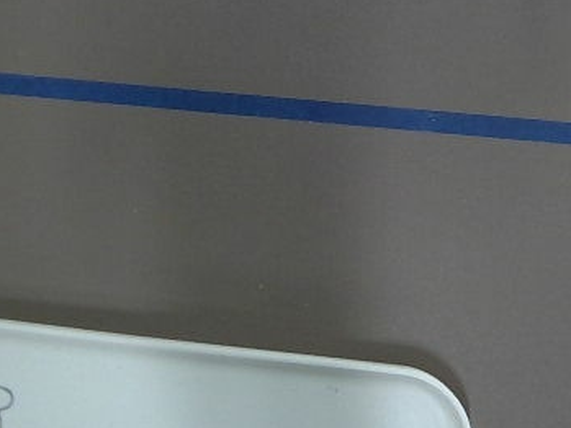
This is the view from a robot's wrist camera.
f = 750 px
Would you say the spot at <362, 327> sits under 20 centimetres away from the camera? no
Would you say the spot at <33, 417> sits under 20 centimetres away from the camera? no
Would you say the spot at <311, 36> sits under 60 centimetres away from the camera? yes
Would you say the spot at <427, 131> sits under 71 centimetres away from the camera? yes
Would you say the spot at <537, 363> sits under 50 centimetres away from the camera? yes
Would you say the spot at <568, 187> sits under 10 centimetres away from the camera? no
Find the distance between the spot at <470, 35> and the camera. 33.3 centimetres
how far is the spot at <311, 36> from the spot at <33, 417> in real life 22.6 centimetres
